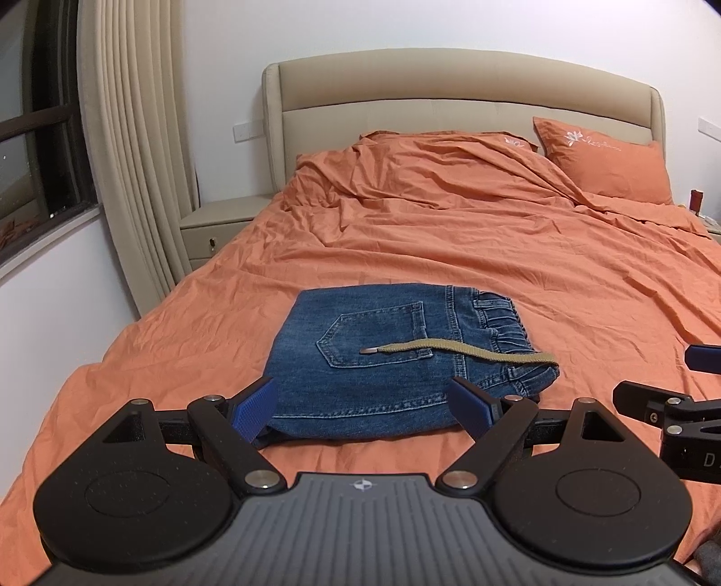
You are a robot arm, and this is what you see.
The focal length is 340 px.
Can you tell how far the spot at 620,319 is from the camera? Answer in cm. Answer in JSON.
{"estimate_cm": 45.5}

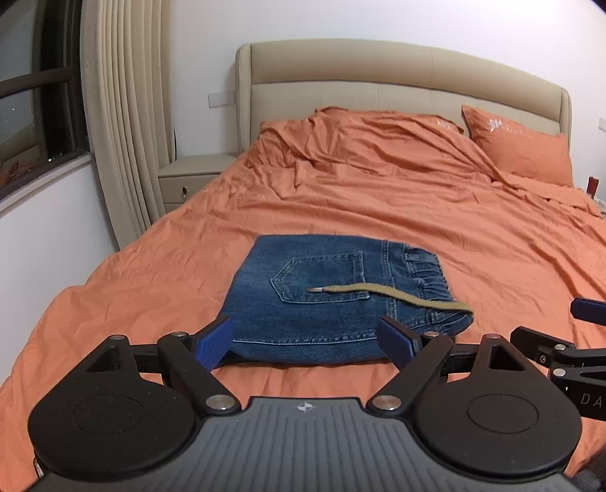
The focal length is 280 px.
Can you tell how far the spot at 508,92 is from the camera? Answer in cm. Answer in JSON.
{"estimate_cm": 107.2}

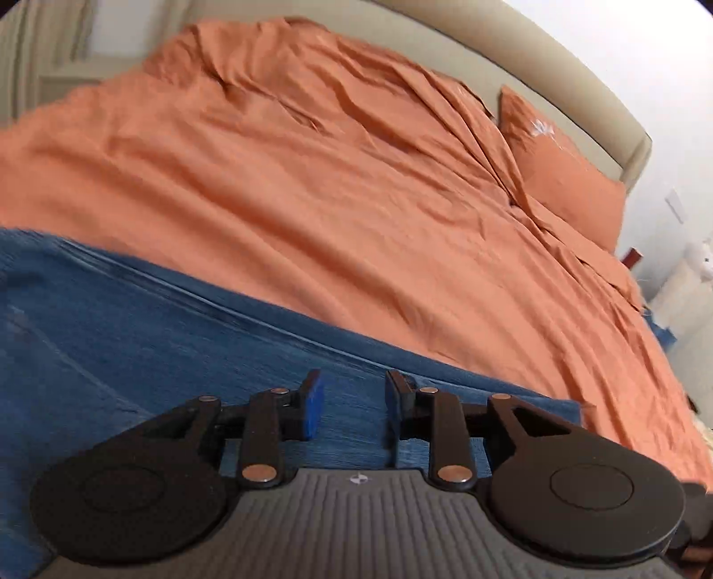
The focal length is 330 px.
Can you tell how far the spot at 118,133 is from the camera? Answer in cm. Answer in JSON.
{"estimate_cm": 35.0}

